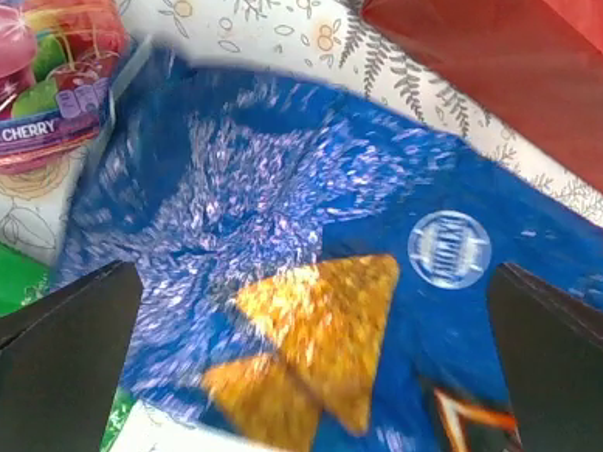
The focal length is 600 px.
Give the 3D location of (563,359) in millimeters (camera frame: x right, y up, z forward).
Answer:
(45, -23, 103)

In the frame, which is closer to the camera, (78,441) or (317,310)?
(78,441)

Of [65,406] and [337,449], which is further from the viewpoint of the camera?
[337,449]

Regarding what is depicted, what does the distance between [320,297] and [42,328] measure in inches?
5.53

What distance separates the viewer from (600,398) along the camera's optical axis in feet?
0.294

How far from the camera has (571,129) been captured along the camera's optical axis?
33.5cm

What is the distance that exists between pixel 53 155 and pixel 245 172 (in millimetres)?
92

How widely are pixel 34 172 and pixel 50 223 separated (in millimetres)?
25

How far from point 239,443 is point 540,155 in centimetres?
26.3

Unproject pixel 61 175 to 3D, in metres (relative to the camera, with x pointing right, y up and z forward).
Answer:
(-0.111, 0.024, 0.283)

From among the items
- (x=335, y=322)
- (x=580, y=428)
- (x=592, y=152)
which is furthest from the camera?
(x=592, y=152)

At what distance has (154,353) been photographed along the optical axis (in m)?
0.240

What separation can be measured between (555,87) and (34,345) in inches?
10.75

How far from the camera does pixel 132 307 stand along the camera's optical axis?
14.8cm

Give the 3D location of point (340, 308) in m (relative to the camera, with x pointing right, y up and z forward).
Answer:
(0.015, -0.031, 0.230)

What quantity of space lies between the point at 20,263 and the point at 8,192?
3.3 cm

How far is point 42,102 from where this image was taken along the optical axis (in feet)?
0.848

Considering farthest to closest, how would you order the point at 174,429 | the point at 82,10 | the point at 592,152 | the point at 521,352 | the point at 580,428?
1. the point at 592,152
2. the point at 174,429
3. the point at 82,10
4. the point at 521,352
5. the point at 580,428

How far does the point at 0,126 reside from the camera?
0.252 meters

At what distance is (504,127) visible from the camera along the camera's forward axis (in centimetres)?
38.3

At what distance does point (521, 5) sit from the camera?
238mm

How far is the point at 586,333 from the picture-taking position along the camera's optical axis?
0.314 feet

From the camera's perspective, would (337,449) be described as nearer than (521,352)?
No
